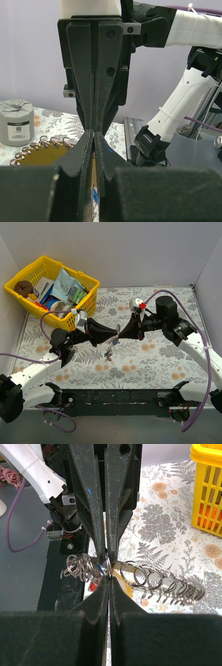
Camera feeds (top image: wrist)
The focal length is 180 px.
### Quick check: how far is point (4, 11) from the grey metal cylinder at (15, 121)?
41.6 centimeters.

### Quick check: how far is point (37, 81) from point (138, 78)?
41.6 centimeters.

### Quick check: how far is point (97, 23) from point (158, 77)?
62.0 centimeters.

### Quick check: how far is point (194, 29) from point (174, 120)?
22.5 centimeters.

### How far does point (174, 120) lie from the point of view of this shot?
47.8 centimeters.

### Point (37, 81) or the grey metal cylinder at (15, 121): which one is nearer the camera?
The grey metal cylinder at (15, 121).

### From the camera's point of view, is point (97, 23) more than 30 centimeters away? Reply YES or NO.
NO.

